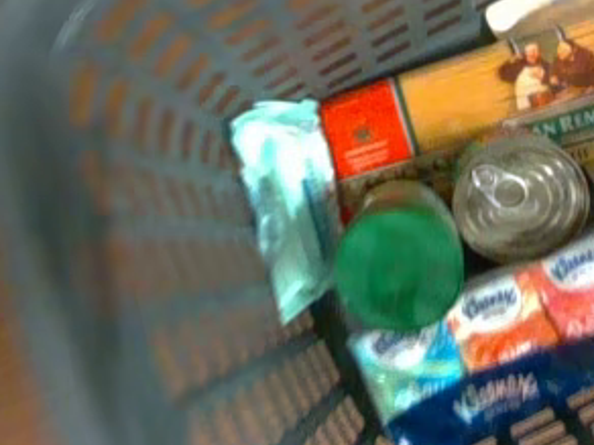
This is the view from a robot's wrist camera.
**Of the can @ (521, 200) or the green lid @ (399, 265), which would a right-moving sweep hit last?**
The can

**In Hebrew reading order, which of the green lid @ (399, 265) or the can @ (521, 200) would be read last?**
The green lid

